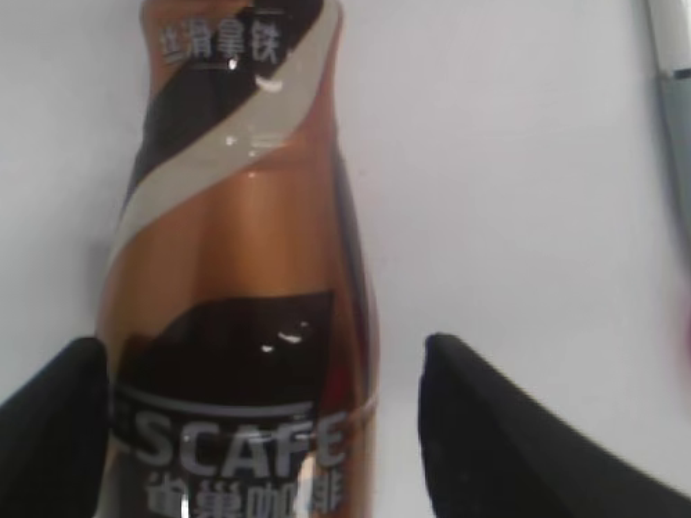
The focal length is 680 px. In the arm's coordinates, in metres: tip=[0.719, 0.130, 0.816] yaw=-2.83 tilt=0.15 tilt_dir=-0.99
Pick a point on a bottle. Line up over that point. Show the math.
Bottle: at (238, 331)
Spot straight below the gripper: (262, 385)
Offset right in the image: about -0.005 m
Offset up in the image: about 0.012 m
Image right, in the arm's axes = (cos(yaw), sin(yaw)) = (cos(-2.83), sin(-2.83)) = (-0.952, -0.307)
Image up, in the arm's axes = (-sin(yaw), cos(yaw)) = (0.307, -0.952)
Move = offset right * image right + offset up * image up = -0.005 * (-0.952, -0.307) + 0.012 * (0.307, -0.952) = (0.008, -0.010) m
Target = tip + move = (0.719, 0.130) + (0.008, -0.010) = (0.727, 0.120) m
Length of the move = sqrt(0.008^2 + (-0.010)^2) = 0.013 m
Lined up before moving (within 0.02 m)? 0.013 < 0.02, so yes
